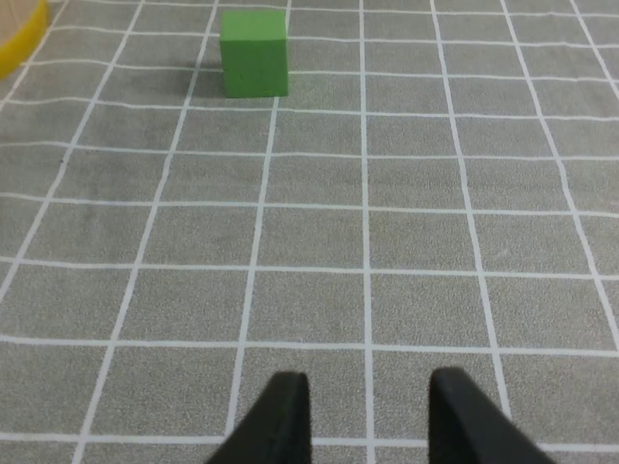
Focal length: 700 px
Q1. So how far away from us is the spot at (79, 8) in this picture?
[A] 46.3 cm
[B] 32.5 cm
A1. A

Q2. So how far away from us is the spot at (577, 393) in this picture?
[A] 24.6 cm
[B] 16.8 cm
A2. A

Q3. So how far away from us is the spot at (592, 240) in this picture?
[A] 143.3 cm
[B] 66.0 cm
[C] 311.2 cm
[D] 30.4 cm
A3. D

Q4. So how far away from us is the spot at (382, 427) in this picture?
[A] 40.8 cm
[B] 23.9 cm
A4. B

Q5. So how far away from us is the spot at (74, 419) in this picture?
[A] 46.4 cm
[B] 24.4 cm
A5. B

